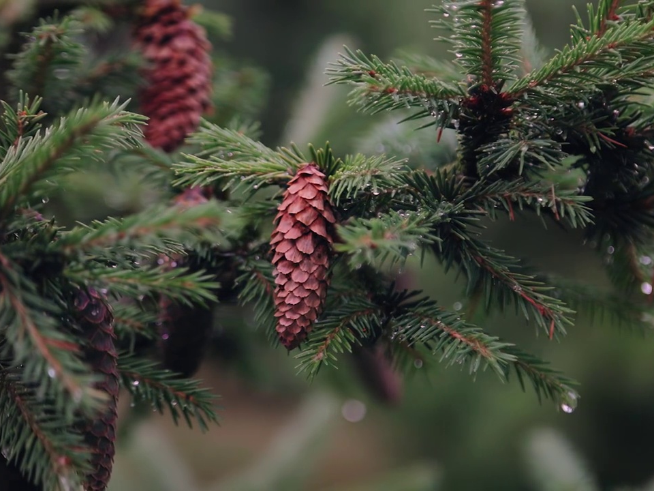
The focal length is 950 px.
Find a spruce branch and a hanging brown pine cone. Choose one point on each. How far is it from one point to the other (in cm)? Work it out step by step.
Spruce branch: at (608, 58), depth ≈ 49.8 cm
Hanging brown pine cone: at (301, 254), depth ≈ 51.3 cm
Gap across the image ≈ 19.1 cm
Depth gap = 51.3 - 49.8 = 1.5 cm
Total distance = √(gap across the image² + depth gap²) = √(19.1² + 1.5²) = 19.2 cm
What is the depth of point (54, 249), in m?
0.47
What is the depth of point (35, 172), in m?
0.46
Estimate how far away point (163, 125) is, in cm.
67.2
